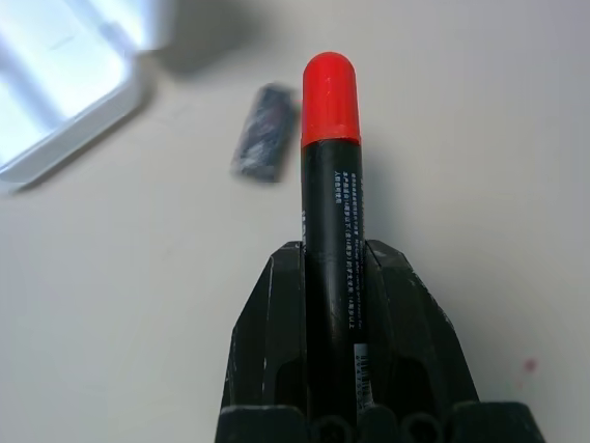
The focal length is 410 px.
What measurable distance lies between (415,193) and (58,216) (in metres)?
0.17

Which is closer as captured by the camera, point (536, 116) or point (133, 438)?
point (133, 438)

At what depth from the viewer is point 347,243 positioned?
0.11 meters

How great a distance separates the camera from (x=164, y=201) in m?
0.19

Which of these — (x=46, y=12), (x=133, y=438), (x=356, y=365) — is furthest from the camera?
(x=46, y=12)

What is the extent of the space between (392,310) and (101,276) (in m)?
0.15

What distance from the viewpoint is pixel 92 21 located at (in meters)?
0.20

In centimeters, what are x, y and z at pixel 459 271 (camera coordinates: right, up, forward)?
(7.8, -2.3, 19.0)

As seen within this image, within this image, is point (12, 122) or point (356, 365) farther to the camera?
point (12, 122)

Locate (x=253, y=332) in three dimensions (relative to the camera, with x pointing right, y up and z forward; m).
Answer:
(-0.009, -0.023, 0.086)

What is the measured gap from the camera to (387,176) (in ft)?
0.66

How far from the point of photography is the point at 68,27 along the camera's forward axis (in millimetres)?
206

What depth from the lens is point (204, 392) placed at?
0.17m

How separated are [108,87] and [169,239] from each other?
0.08 m

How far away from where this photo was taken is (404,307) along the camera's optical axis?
0.09 meters

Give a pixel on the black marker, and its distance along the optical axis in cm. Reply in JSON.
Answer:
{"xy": [330, 181], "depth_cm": 11.3}

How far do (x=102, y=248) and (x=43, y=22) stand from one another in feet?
0.39

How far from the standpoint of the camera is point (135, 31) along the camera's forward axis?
19.5cm
